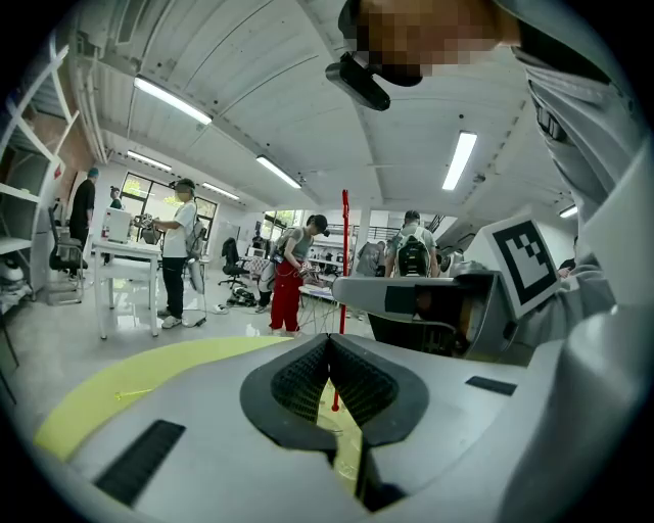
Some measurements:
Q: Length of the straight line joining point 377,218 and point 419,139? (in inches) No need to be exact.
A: approximately 108 in
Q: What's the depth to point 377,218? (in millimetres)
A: approximately 4355 mm
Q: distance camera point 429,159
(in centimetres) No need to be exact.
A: approximately 197 cm
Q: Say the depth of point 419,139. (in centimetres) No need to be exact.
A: approximately 165 cm
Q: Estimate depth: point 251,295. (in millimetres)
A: approximately 2723 mm
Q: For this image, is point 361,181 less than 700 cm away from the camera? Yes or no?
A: yes
